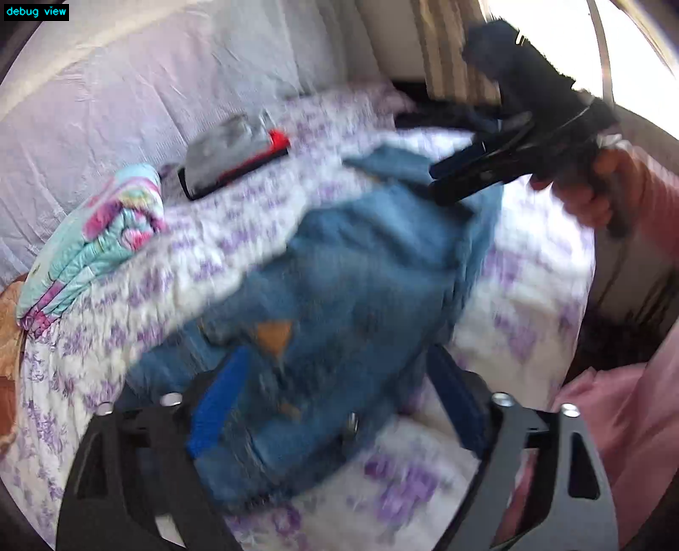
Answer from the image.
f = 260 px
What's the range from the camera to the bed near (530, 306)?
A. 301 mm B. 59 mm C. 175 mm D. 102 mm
C
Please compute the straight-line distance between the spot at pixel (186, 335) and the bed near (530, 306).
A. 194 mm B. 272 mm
B
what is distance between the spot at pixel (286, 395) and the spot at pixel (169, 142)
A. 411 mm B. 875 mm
B
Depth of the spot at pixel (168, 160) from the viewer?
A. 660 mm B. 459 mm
A
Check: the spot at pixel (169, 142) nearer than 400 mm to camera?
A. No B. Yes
A
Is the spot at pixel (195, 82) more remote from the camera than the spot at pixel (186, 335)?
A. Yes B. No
A
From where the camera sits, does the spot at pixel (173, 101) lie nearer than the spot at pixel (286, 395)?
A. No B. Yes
A
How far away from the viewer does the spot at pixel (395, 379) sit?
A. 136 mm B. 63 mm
A
